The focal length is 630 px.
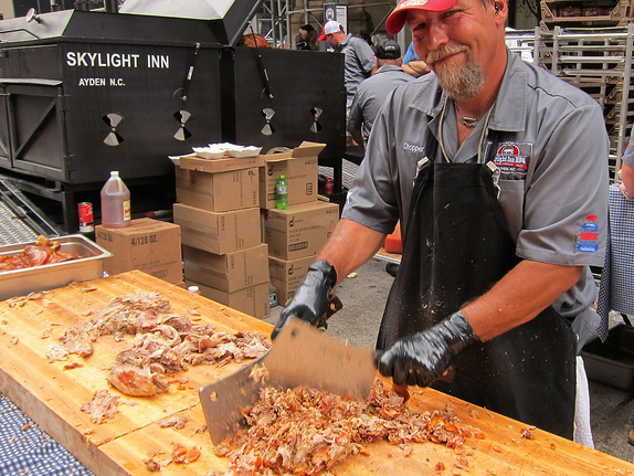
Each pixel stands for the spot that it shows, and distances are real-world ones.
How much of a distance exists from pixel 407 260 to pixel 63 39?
3.45m

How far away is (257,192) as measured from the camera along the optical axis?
5.69 meters

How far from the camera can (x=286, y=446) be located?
1756 mm

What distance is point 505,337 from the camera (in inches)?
86.3

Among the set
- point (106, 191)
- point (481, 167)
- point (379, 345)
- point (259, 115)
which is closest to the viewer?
point (481, 167)

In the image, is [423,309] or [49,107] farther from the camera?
[49,107]

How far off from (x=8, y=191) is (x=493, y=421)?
4.64 metres

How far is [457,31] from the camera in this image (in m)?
2.03

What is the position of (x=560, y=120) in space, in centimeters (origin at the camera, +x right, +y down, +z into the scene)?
(78, -38, 202)

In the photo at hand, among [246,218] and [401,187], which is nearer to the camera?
[401,187]

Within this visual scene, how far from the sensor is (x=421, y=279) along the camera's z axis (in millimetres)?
2359

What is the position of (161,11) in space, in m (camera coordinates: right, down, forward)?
(-1.51, -2.21, 6.16)

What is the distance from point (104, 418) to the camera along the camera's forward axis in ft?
6.66

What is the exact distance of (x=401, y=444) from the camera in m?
1.85

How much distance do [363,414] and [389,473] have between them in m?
0.24

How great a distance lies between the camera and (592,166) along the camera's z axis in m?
1.96

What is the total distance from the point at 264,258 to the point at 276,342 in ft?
12.6

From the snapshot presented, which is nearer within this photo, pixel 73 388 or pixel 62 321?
pixel 73 388

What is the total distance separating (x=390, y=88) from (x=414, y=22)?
194 inches

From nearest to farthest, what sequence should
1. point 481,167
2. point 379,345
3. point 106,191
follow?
point 481,167, point 379,345, point 106,191

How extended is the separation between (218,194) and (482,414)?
3.74 m

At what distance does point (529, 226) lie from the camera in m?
2.07

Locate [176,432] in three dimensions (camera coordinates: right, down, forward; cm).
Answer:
(-43, 60, 196)
